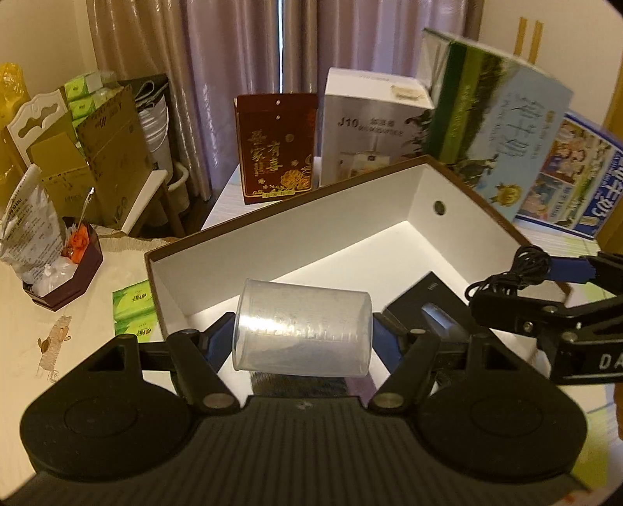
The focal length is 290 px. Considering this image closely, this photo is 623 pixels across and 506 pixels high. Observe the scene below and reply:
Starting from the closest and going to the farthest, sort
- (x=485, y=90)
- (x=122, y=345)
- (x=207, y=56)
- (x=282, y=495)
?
(x=282, y=495)
(x=122, y=345)
(x=485, y=90)
(x=207, y=56)

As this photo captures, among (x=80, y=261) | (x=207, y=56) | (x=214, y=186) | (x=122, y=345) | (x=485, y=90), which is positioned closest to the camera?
(x=122, y=345)

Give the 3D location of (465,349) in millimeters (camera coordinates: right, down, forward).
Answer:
(55, 35, 83)

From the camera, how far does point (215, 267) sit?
27.9cm

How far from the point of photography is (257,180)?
1.333 feet

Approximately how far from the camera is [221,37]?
989 mm

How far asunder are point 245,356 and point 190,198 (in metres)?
1.523

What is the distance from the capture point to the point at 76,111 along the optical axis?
0.769 metres

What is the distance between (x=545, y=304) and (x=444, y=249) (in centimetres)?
28.8

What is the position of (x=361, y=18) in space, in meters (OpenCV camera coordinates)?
(0.228, -0.921, 0.880)

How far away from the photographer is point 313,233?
323 millimetres

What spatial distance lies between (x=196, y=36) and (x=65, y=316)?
3.886 feet

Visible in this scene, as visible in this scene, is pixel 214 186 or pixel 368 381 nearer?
pixel 368 381

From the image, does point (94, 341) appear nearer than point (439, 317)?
No

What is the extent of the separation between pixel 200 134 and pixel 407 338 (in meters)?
1.466

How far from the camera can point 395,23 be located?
84.3cm

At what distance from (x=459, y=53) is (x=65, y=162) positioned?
0.972m

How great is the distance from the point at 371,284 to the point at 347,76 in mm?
273

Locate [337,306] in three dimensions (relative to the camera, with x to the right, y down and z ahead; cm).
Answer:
(1.6, 2.9, 14.3)

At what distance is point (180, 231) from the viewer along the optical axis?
4.275ft

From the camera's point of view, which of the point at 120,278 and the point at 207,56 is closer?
the point at 120,278

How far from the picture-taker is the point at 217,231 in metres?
0.248

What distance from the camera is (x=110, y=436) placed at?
0.040m
